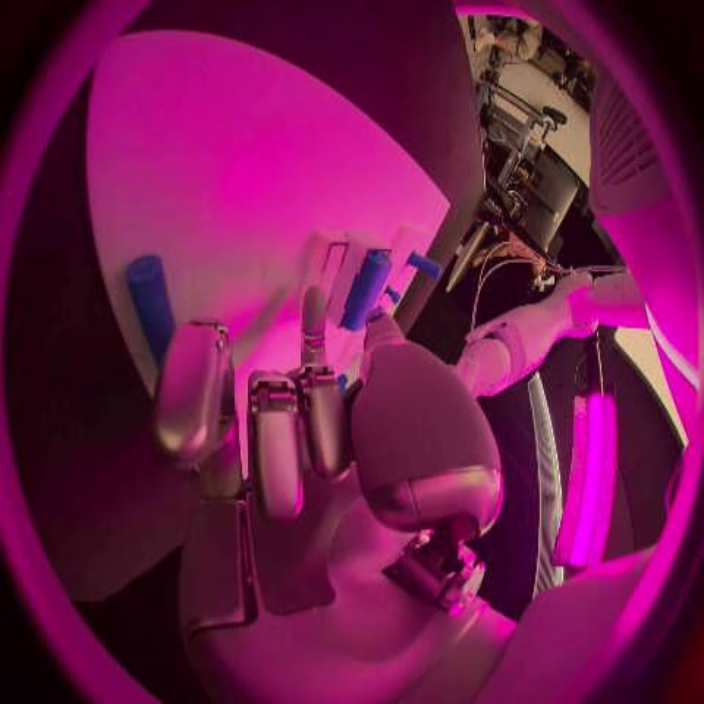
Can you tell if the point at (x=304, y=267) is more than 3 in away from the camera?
Yes
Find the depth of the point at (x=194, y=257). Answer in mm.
68 mm
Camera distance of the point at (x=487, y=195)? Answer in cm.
46.3 cm
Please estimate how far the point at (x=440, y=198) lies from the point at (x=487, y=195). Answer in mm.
463 mm
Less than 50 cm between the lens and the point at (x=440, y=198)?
Yes
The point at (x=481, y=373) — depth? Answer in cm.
29.4 cm
